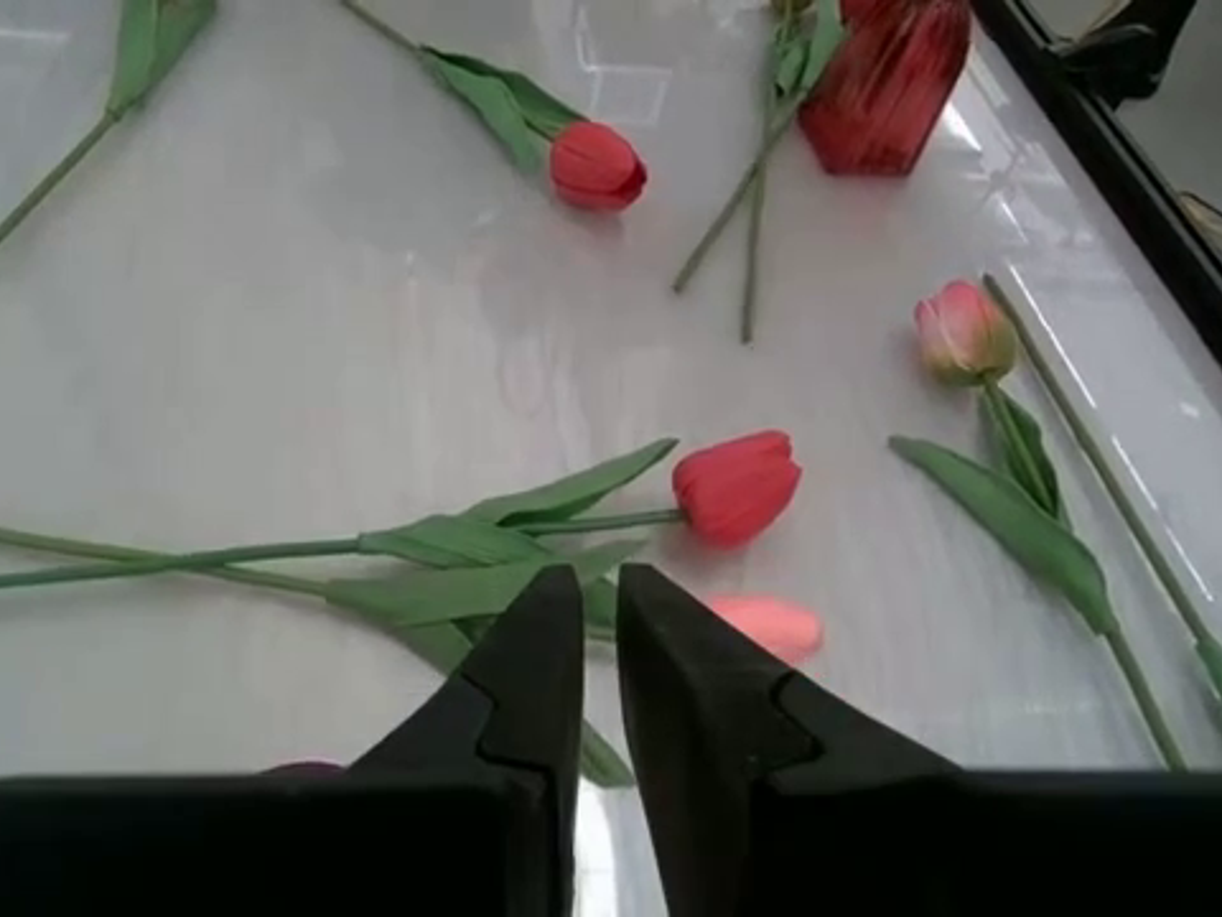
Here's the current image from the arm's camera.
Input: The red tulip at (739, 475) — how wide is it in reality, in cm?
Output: 4 centimeters.
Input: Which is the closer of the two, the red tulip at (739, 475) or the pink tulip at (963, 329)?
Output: The red tulip.
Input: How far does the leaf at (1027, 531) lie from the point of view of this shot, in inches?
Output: 12 inches.
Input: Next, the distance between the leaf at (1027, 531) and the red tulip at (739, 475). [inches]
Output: 5 inches.
